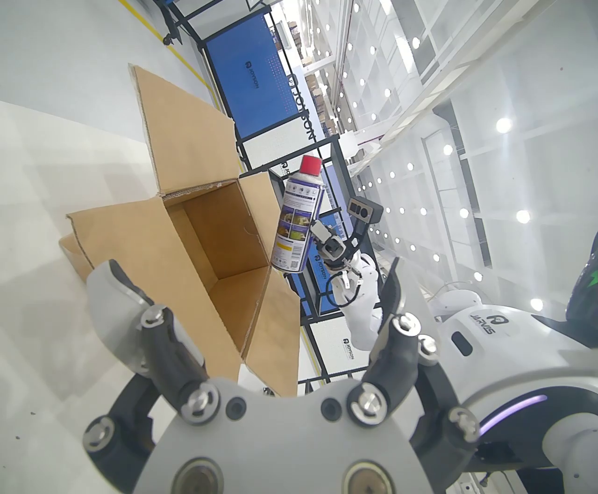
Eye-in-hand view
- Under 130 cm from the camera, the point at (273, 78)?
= no
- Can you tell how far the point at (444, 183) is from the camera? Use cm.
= 471.4
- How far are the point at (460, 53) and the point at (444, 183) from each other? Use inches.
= 91.7
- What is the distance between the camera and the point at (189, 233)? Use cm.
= 50.1
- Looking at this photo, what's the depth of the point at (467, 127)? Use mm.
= 3975
